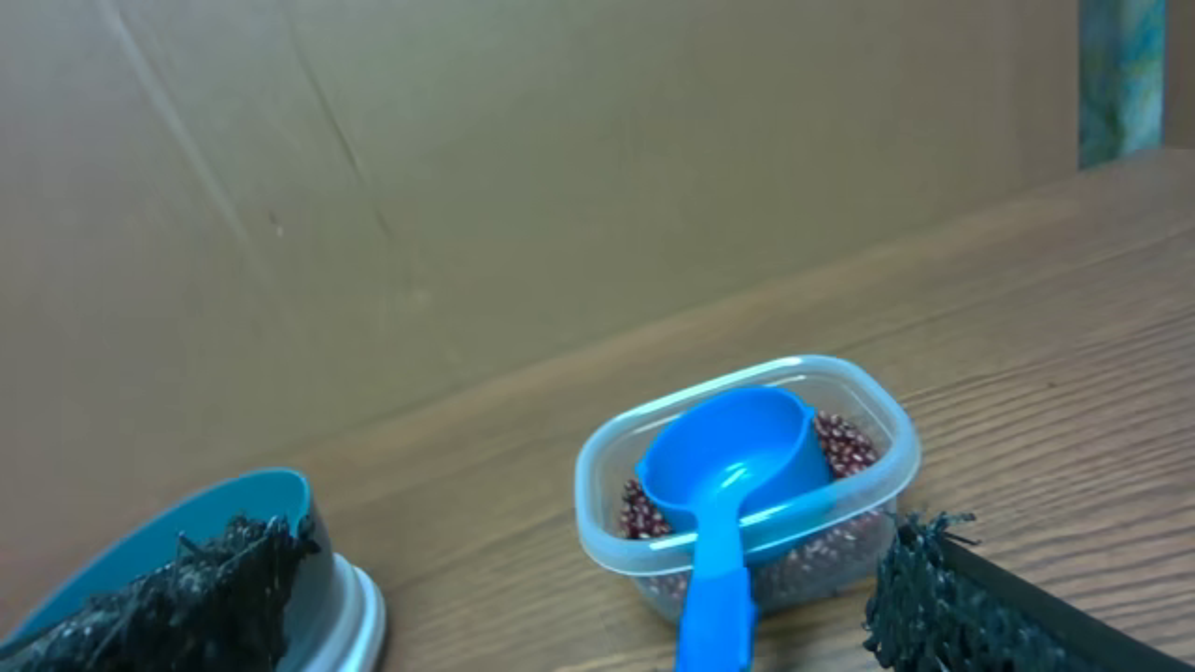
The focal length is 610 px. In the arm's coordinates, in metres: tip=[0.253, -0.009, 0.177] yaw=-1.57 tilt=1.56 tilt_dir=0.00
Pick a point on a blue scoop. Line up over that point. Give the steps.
Blue scoop: at (732, 460)
Spot straight below the gripper: below the image
Offset right in the image: about 0.026 m
Offset up in the image: about 0.203 m
Image right, in the arm's axes = (cos(yaw), sin(yaw)) = (cos(-1.57), sin(-1.57)) = (0.001, -1.000)
Image up, in the arm's axes = (-sin(yaw), cos(yaw)) = (1.000, 0.001)
Move = offset right * image right + offset up * image up = 0.026 * (0.001, -1.000) + 0.203 * (1.000, 0.001) = (0.203, -0.026) m
Goal = tip + move = (0.253, -0.009) + (0.203, -0.026) = (0.456, -0.035) m
Distance to move = sqrt(0.203^2 + (-0.026)^2) = 0.205 m
Lined up already (within 0.02 m)? 0.205 >= 0.02, so no
